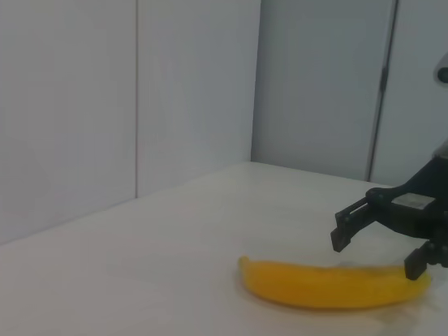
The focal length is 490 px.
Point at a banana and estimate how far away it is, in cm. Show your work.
Pixel: (315, 287)
Opposite edges: (241, 281), (425, 291)
Span in the image = √((425 − 241)² + (291 − 281)²) = 184 px
Physical span ≈ 17.5 cm
Distance from the camera = focal length × physical span ÷ span in the image = 490 × 17.5 ÷ 184 = 46.6 cm
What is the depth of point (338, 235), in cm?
49.1
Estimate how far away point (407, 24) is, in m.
0.815
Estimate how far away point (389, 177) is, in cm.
88.2
